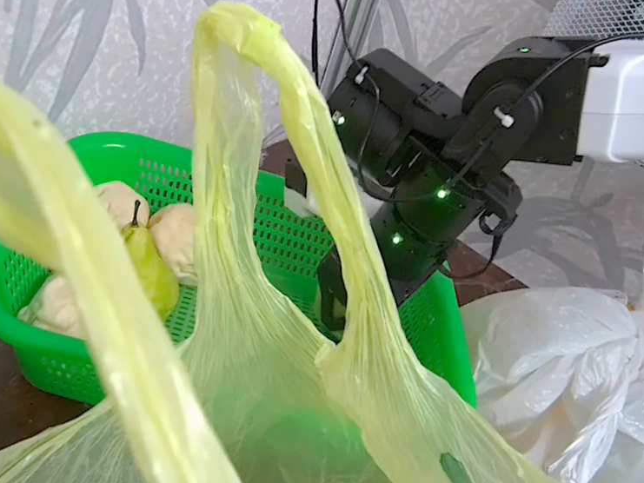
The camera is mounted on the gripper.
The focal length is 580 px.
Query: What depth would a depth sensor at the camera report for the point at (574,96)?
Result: about 34.8 centimeters
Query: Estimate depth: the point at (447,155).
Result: about 38.5 centimeters
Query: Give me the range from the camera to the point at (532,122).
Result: about 34.9 centimeters
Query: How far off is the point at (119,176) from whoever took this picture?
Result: about 55.9 centimeters
